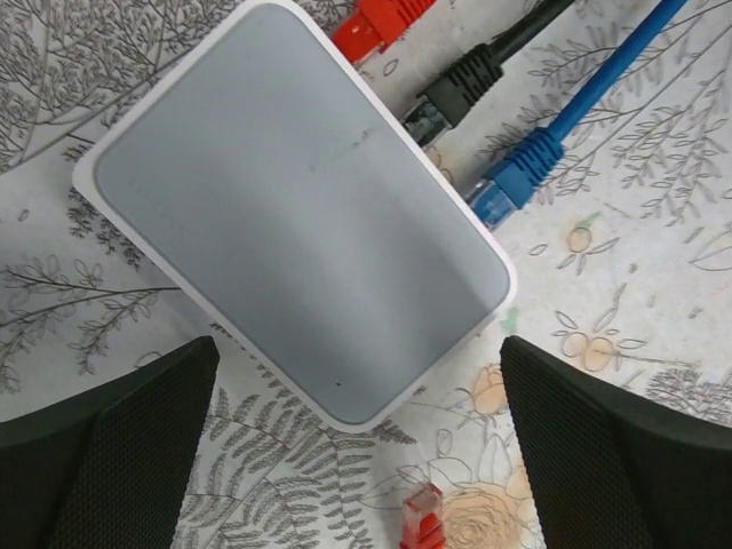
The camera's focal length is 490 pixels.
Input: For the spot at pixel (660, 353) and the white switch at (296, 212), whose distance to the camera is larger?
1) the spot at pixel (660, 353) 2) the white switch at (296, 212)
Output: 1
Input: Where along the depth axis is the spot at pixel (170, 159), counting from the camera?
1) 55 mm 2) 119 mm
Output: 2
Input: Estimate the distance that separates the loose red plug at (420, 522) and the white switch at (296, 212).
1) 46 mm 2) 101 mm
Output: 2
